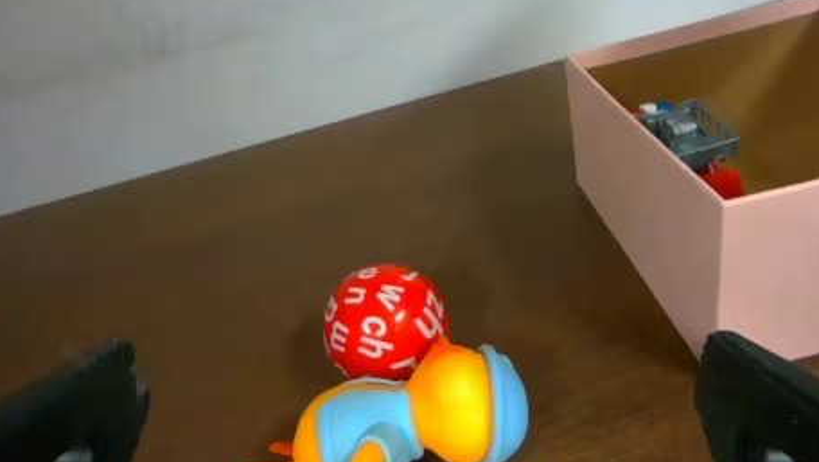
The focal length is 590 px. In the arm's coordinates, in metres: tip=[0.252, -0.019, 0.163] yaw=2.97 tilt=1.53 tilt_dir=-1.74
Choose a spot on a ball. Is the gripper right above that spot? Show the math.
Ball: at (385, 320)
Where the gripper would land: below the picture
Error right in the picture ≈ -0.047 m
Error up in the picture ≈ 0.146 m
Picture right, in the arm's axes = (cos(yaw), sin(yaw)) = (cos(2.97), sin(2.97)) = (-0.985, 0.171)
Picture up, in the arm's axes = (-sin(yaw), cos(yaw)) = (-0.171, -0.985)
Move = error right × picture right + error up × picture up = -0.047 × (-0.985, 0.171) + 0.146 × (-0.171, -0.985) = (0.021, -0.152) m
Target = tip + move = (0.252, -0.019) + (0.021, -0.152) = (0.273, -0.171) m
Distance to move = √(0.021² + (-0.152)²) = 0.153 m
Lined up (within 0.02 m)? 0.153 ≥ 0.02, so no
